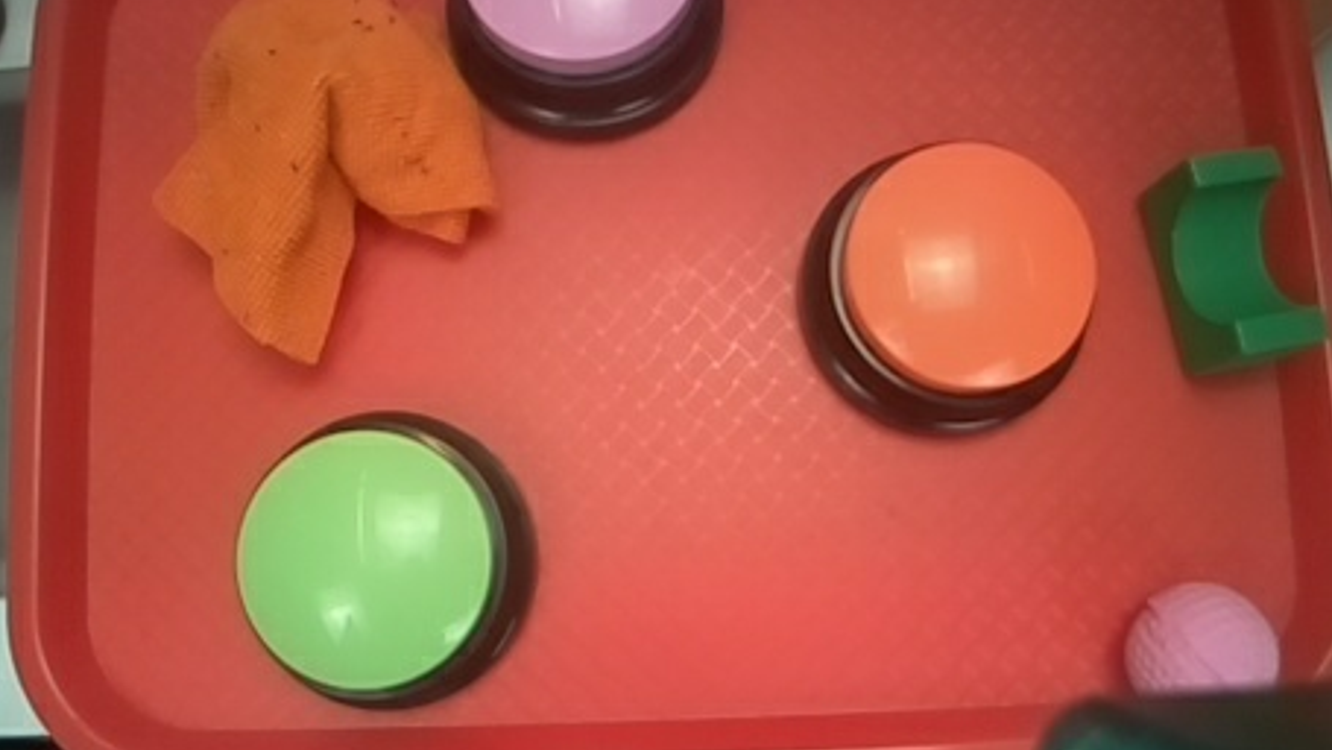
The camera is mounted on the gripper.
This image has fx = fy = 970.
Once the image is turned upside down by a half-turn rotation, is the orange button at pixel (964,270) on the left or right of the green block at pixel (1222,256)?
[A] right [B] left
A
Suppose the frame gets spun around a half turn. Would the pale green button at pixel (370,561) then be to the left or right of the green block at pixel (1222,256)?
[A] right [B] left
A
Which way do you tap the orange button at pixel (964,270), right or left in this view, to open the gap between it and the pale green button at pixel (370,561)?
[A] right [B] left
A
